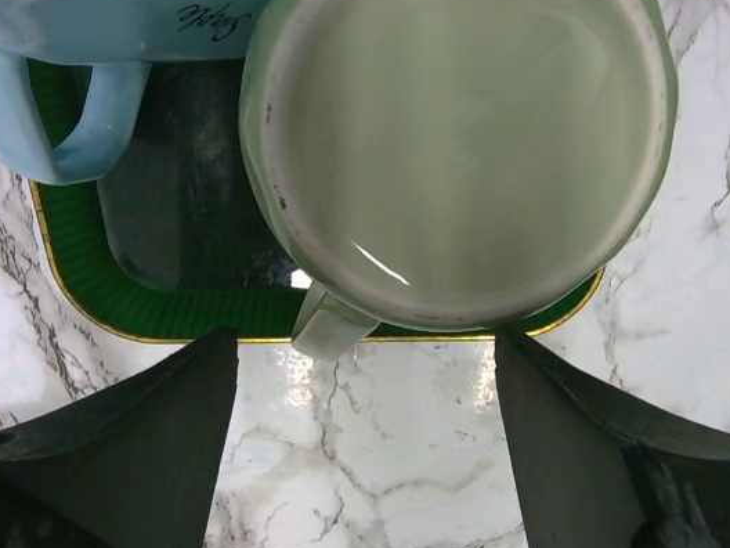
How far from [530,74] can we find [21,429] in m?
0.10

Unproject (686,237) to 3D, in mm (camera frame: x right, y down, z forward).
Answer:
(121, -14, 197)

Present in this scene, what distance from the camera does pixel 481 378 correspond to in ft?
0.73

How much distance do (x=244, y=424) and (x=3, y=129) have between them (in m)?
0.15

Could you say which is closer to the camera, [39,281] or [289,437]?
[39,281]

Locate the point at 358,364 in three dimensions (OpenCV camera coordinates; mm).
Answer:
(-2, 36, 219)

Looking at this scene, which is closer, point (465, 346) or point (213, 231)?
point (213, 231)

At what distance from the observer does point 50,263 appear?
0.580 feet

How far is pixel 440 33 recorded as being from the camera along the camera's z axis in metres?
0.09

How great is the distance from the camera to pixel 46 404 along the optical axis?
0.747ft

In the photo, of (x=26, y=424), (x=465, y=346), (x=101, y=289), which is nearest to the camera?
(x=26, y=424)

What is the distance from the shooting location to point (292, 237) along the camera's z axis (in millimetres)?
101

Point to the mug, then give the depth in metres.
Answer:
[456,129], 0.094 metres

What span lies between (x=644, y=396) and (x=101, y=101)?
230 mm

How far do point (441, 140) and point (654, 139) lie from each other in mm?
38

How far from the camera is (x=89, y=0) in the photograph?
3.19 inches

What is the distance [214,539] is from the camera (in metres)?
0.26

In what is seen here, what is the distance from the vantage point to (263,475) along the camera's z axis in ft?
0.79

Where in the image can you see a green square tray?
(80, 281)
